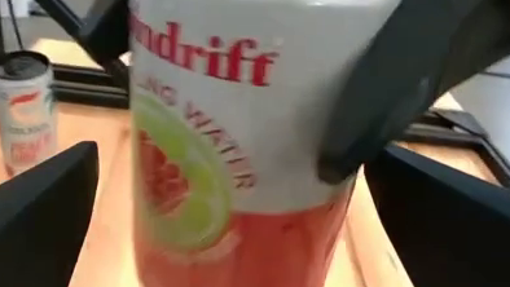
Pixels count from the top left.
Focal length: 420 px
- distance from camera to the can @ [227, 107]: 0.083 m
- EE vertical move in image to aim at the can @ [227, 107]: Up
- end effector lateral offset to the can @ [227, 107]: Left by 0.005 m
